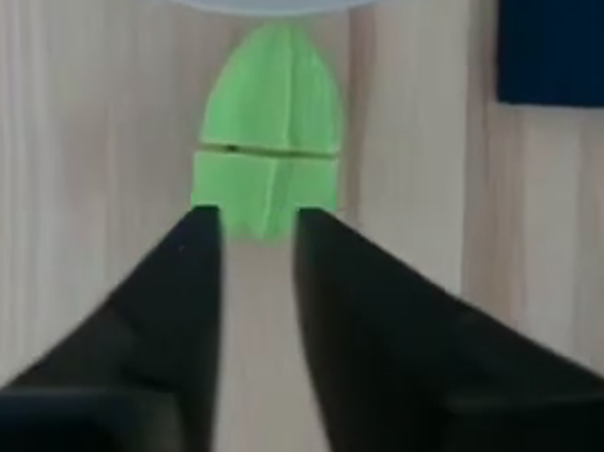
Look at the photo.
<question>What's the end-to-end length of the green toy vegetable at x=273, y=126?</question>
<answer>around 2.9 inches</answer>
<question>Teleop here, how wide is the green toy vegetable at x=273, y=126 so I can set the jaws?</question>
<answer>About 1.9 inches across.</answer>
